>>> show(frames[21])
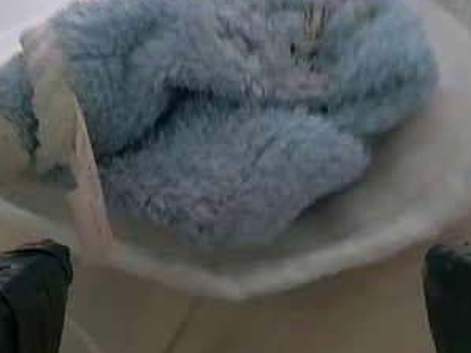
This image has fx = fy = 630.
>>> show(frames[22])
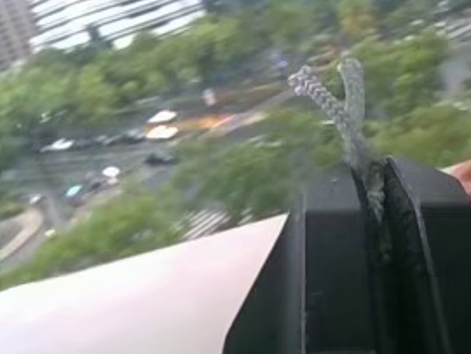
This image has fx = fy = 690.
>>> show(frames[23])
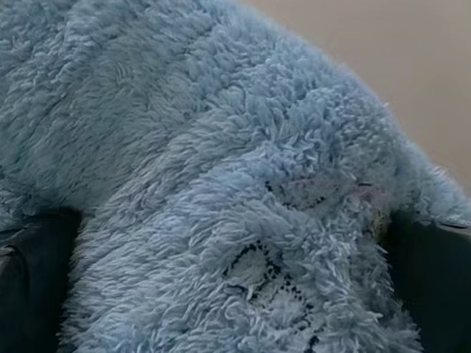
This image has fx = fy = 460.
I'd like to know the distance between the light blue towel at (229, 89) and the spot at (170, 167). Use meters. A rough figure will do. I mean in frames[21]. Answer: 0.02 m
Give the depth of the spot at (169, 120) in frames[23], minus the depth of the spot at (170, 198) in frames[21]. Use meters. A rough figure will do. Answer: -0.05 m
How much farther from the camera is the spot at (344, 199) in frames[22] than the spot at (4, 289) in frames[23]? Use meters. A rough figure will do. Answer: 0.02 m
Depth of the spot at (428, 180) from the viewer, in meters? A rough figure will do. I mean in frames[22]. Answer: 0.08 m
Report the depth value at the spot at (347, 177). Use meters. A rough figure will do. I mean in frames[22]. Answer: 0.09 m
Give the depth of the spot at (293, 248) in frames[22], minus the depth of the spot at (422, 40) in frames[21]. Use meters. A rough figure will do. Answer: -0.06 m
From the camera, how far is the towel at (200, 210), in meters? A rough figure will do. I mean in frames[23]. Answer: 0.08 m
